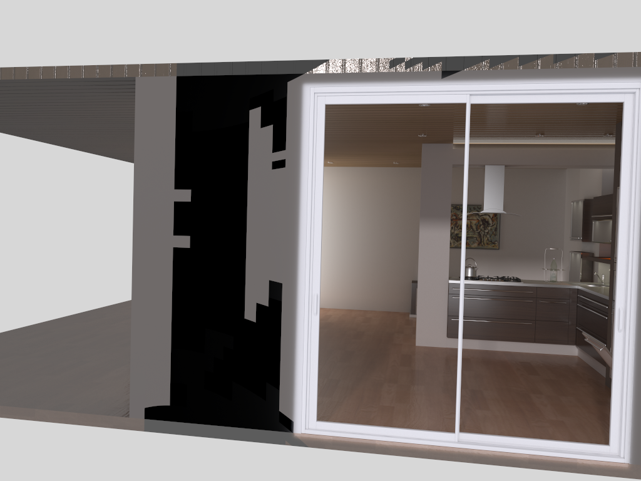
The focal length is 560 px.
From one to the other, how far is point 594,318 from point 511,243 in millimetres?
3828

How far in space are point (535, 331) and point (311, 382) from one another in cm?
405

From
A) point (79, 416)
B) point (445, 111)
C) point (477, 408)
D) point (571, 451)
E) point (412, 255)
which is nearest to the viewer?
point (571, 451)

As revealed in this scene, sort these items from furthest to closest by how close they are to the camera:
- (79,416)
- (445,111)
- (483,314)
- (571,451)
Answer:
(483,314), (445,111), (79,416), (571,451)

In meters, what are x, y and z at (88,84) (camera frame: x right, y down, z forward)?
(-1.95, -1.31, 4.66)

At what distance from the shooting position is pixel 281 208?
4.18 meters

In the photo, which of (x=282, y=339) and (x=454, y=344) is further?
(x=454, y=344)

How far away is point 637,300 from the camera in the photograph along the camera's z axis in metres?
3.77

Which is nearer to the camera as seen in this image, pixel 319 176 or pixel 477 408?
pixel 319 176

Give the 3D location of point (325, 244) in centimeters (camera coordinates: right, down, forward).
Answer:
(10, 8, 1061)

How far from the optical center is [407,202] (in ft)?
33.9

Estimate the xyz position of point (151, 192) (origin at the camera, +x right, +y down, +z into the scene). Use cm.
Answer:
(-132, -38, 436)

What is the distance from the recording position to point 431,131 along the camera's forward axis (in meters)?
6.46

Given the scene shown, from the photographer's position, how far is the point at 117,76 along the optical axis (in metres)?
4.39

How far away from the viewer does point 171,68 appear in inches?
170

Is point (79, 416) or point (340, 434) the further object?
point (79, 416)

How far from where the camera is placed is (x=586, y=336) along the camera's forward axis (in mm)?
5001

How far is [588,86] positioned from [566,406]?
2.85 metres

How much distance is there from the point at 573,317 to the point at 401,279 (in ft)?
12.3

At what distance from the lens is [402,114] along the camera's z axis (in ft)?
18.2

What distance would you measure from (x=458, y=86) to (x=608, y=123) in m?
2.64

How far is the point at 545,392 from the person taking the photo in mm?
5446

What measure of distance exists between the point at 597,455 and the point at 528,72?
2.71m
